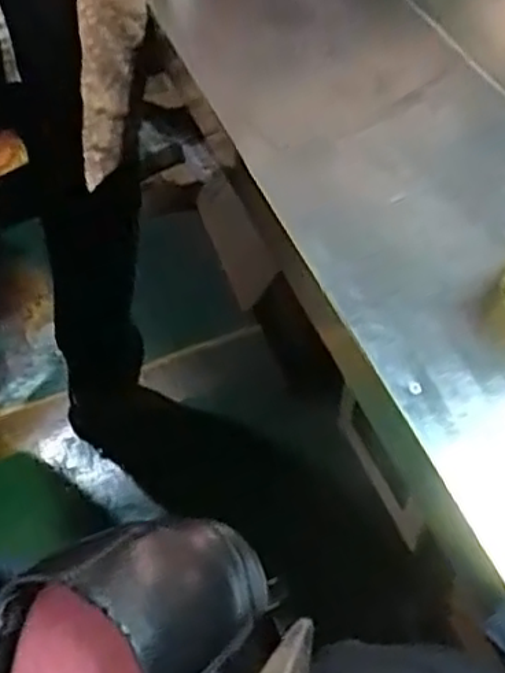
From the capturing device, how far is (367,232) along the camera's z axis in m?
0.612

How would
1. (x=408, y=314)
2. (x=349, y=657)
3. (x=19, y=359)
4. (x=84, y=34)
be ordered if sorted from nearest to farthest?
(x=349, y=657) → (x=408, y=314) → (x=84, y=34) → (x=19, y=359)

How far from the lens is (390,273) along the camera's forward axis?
1.931 ft

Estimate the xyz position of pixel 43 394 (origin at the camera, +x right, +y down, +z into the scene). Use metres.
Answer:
(-0.349, 0.095, 1.407)

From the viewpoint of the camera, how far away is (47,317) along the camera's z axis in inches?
58.03

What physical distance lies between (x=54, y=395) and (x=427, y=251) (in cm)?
92.8

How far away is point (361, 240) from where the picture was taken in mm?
605

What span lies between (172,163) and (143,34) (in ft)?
3.036

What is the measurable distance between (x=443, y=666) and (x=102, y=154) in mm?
654

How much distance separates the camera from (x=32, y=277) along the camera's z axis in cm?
163.0

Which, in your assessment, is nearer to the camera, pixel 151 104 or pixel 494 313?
pixel 494 313

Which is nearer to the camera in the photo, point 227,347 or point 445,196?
point 445,196

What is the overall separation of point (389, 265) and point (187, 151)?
1198 millimetres

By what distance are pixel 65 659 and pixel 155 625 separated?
0.099ft

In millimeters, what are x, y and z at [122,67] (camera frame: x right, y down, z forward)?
(-130, -270, 821)

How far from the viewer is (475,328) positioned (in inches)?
22.47

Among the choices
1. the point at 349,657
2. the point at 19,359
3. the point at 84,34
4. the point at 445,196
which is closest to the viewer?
the point at 349,657

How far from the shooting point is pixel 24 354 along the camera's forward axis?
4.696ft

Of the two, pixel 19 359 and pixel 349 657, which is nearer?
pixel 349 657

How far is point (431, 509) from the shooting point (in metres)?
0.930

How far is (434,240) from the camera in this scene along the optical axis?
61.6cm

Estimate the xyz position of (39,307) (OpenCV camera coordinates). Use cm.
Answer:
(-37.6, -5.2, 147.6)

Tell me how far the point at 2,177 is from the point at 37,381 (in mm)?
428
